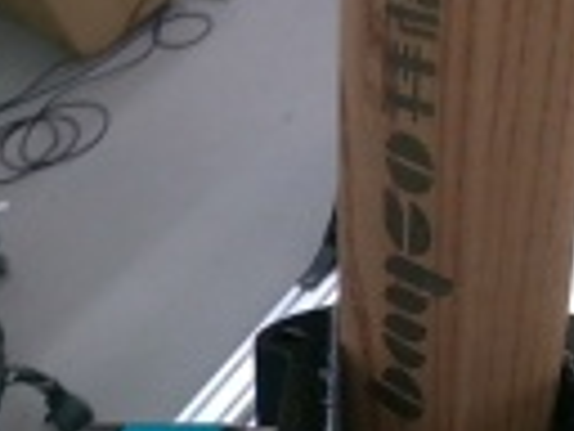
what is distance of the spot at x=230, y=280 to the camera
1.60 m

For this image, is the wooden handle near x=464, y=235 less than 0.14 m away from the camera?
yes

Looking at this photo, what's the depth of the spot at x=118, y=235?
1.75 m

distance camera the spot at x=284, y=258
1.60 m

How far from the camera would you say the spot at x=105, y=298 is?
1.64 m

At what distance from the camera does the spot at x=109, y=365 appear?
1.52 m

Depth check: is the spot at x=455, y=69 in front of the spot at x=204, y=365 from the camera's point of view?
yes

